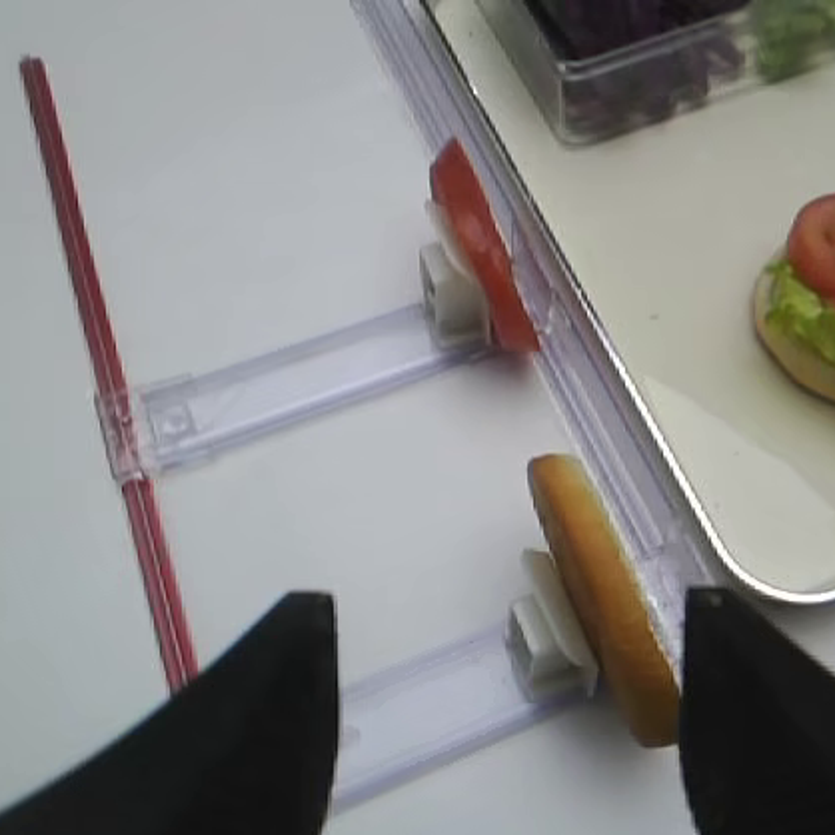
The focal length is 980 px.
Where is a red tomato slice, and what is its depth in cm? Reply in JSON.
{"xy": [454, 184], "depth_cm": 35.4}
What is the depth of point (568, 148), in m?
0.446
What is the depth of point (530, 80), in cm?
45.3
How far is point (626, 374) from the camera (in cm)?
36.7
